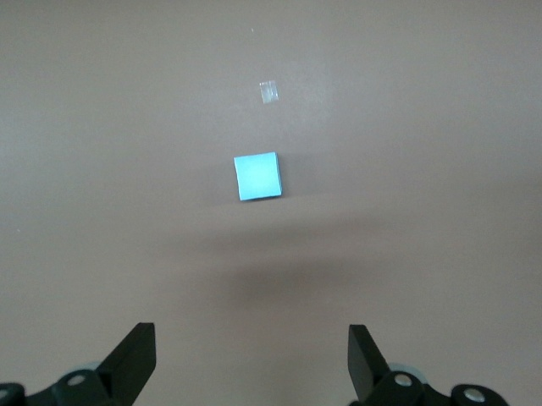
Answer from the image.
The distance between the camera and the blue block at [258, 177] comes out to 45.9 cm.
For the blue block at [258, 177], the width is 6.0 cm.
